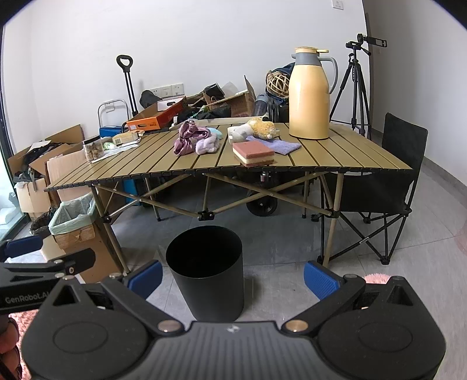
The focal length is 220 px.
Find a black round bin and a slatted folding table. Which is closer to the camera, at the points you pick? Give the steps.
Black round bin: pixel (207, 286), depth ~ 52.3 cm
Slatted folding table: pixel (145, 163), depth ~ 58.6 cm
Depths: 52.3 < 58.6
Closer to the camera: black round bin
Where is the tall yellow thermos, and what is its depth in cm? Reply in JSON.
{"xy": [308, 96], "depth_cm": 58.3}
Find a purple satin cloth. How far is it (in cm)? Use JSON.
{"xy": [186, 140], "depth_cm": 59.0}
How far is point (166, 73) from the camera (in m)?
1.29
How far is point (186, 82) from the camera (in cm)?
132.6
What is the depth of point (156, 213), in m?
1.20
